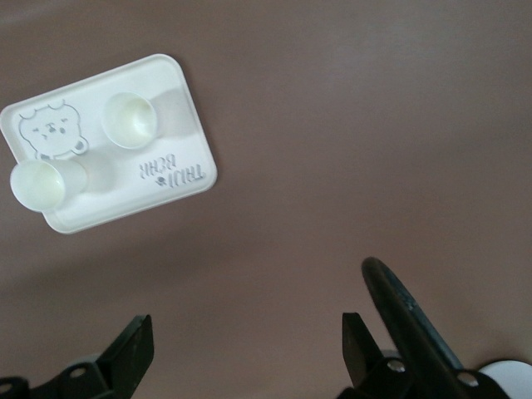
Operator question: how far should I jog the arm left/right and up/down to center on the tray at column 130, row 180?
A. 0.217 meters right, 0.050 meters down
B. 0.217 meters left, 0.050 meters down
C. 0.217 meters left, 0.050 meters up
D. 0.217 meters right, 0.050 meters up
C

How much approach distance remains between the fingertips and the tray at column 130, row 180?
A. 0.773 meters
B. 0.384 meters
B

Along the hand's up/down axis, how far is the cup at column 43, row 184 from the gripper's pointing line?
A. 0.047 meters down
B. 0.047 meters up
B

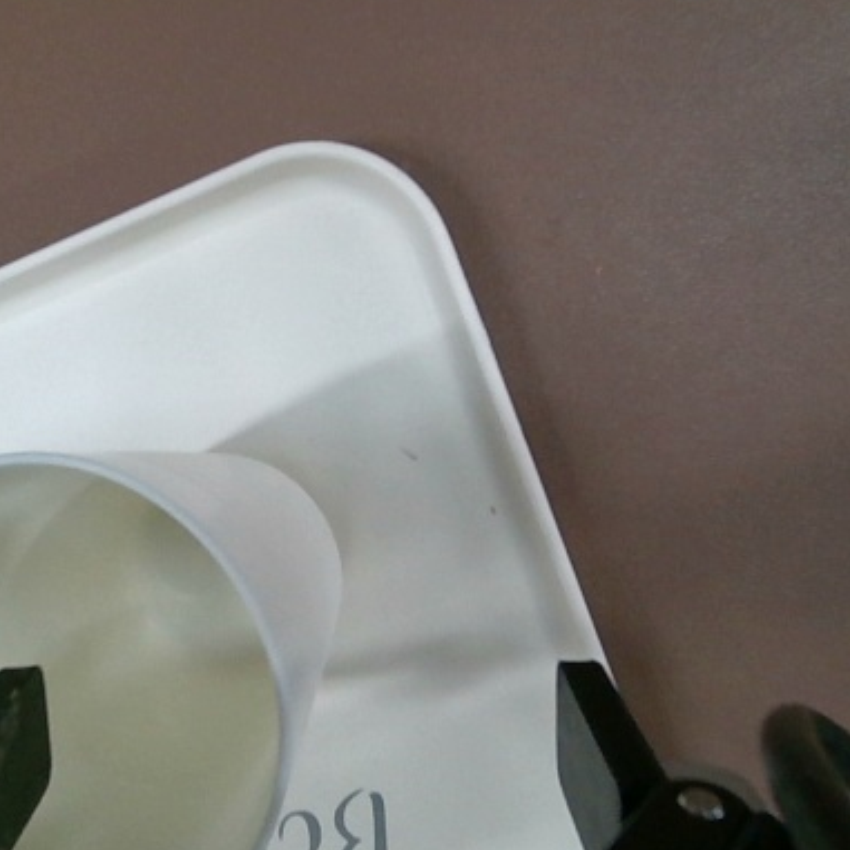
Operator question: how far should I jog the arm left/right and up/down to center on the tray at column 275, row 313?
A. 0.009 meters left, 0.066 meters down
B. 0.009 meters left, 0.066 meters up
B

How much approach distance remains between the fingertips and the cup at column 166, row 581?
A. 0.023 meters
B. 0.089 meters
C. 0.012 meters
D. 0.045 meters
D

Along the hand's up/down axis, how far is the cup at column 166, row 581 from the gripper's pointing line?
0.002 meters up

